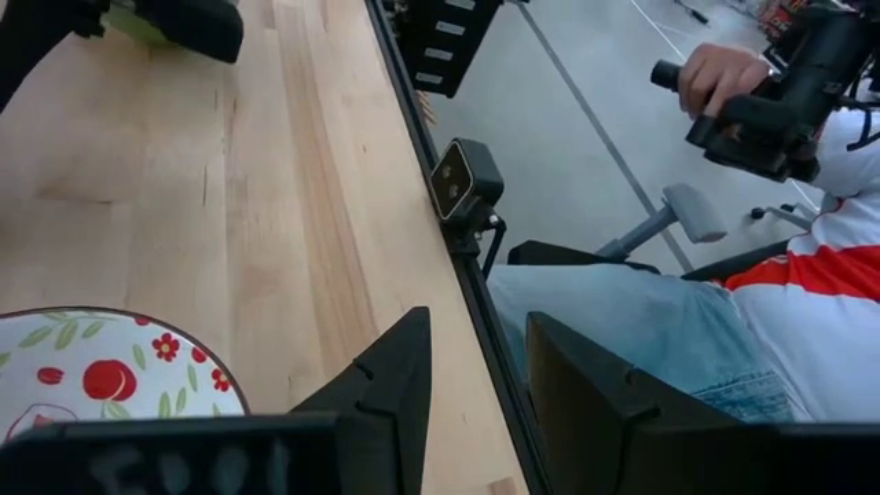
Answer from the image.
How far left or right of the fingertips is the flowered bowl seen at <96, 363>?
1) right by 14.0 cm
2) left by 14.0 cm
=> 2) left by 14.0 cm
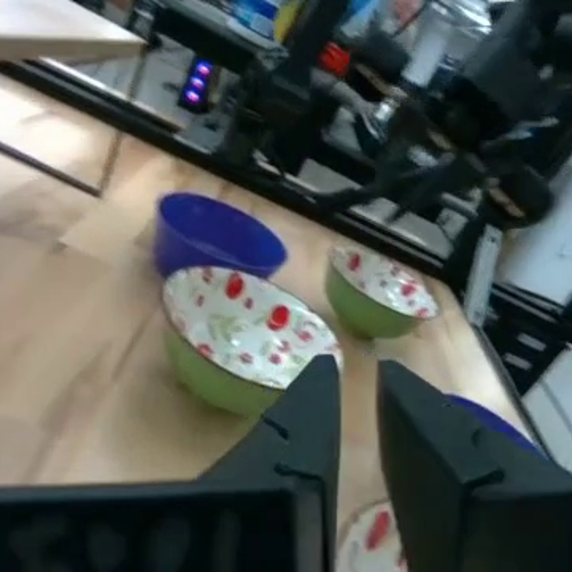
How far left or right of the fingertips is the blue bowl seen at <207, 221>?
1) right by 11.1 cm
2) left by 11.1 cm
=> 2) left by 11.1 cm
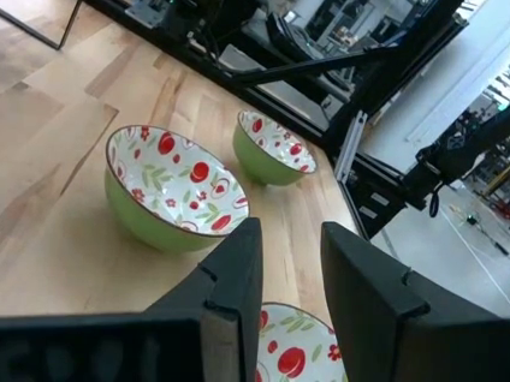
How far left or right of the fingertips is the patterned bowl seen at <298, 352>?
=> Right by 1.4 cm.
